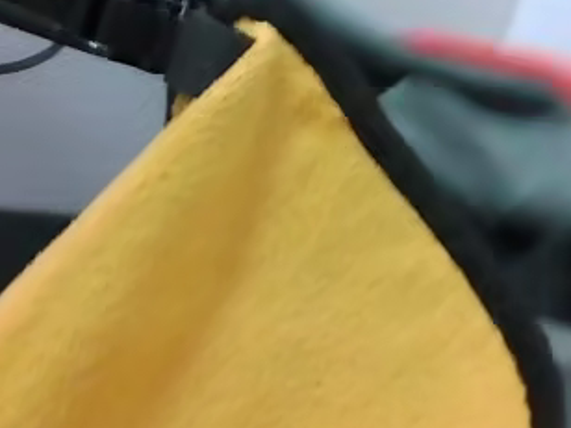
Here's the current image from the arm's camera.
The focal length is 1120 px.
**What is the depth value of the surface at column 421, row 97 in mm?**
574

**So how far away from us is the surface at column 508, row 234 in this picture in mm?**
529

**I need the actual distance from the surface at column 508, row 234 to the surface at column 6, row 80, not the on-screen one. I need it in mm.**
367

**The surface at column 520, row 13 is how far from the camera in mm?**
819

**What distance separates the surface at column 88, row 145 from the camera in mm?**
777

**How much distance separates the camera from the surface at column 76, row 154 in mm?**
778

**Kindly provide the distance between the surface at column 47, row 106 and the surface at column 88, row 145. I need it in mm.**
39

